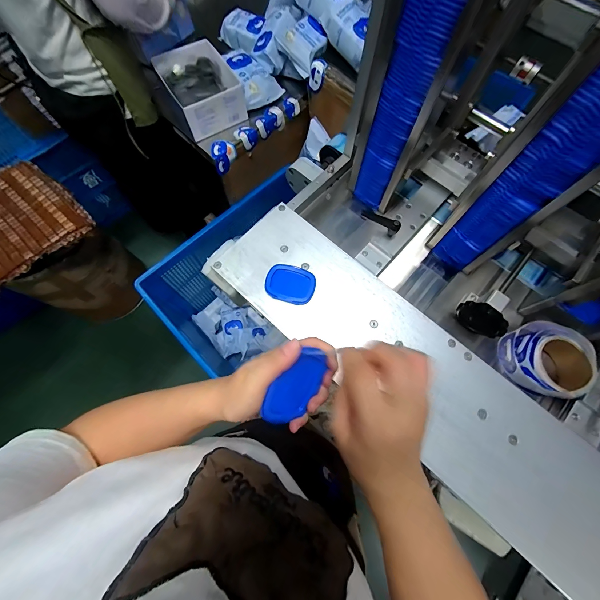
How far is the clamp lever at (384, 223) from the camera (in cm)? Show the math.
Edges: (364, 209), (397, 233)
Physical size ≈ 7.2 cm
Apparent size = √((397 - 364)² + (233 - 209)²) = 41 px
Focal length ≈ 280 px
Distance from the camera = focal length · physical size / apparent size = 280 · 7.2 / 41 = 49.2 cm
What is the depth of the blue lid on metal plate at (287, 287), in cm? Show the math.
Edges: (265, 277), (314, 291)
Physical size ≈ 8.5 cm
Apparent size = √((314 - 265)² + (291 - 277)²) = 51 px
Distance from the camera = focal length · physical size / apparent size = 280 · 8.5 / 51 = 46.7 cm
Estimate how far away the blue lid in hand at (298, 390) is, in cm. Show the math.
Edges: (318, 348), (273, 424)
Physical size ≈ 8.6 cm
Apparent size = √((318 - 273)² + (424 - 348)²) = 88 px
Distance from the camera = focal length · physical size / apparent size = 280 · 8.6 / 88 = 27.4 cm
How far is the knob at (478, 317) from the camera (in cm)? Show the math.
Edges: (455, 311), (508, 326)
Physical size ≈ 9.0 cm
Apparent size = √((508 - 455)² + (326 - 311)²) = 55 px
Distance from the camera = focal length · physical size / apparent size = 280 · 9.0 / 55 = 45.8 cm
